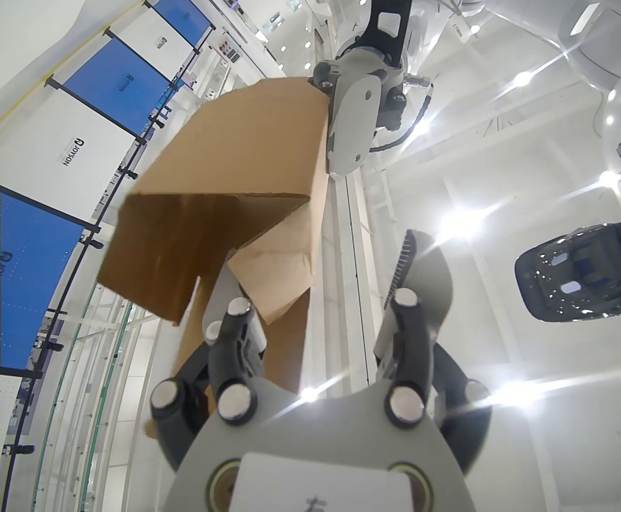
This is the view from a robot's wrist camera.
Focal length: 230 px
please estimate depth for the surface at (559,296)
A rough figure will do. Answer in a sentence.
The camera is separated from the surface at (559,296) by 41 centimetres.

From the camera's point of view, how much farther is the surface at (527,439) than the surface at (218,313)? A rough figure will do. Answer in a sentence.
Subtracting the depth of the surface at (218,313) from that of the surface at (527,439) gives 297 centimetres.

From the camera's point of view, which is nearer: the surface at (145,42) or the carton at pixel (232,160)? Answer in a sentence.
Of the carton at pixel (232,160) and the surface at (145,42), the one nearer the lens is the carton at pixel (232,160).

